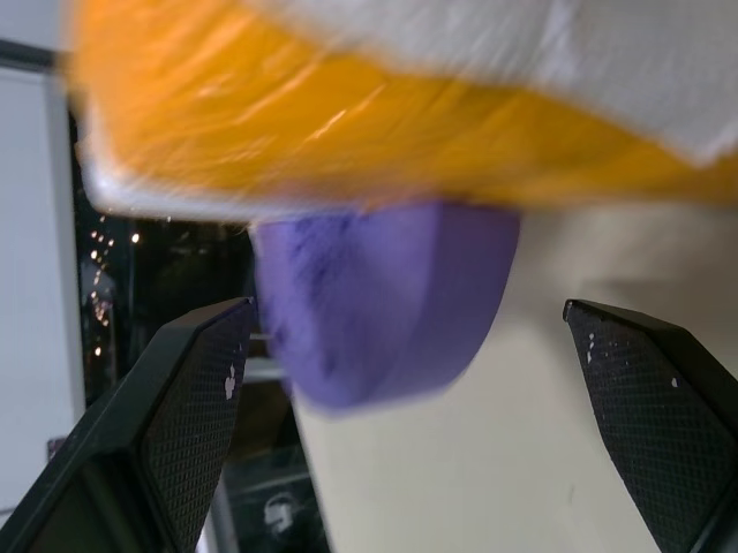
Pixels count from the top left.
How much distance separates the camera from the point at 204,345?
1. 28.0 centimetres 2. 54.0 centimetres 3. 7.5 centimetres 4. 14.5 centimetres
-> 3
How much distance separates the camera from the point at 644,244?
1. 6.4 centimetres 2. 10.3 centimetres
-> 2
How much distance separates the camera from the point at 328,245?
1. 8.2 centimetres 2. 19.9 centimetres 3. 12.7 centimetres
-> 3
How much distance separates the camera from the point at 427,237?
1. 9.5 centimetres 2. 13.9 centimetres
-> 1
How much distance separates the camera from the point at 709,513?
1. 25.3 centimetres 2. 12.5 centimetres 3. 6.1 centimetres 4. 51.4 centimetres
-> 3
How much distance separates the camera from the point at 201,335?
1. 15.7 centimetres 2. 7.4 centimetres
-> 2
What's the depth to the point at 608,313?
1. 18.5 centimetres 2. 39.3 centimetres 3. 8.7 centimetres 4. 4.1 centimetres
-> 3
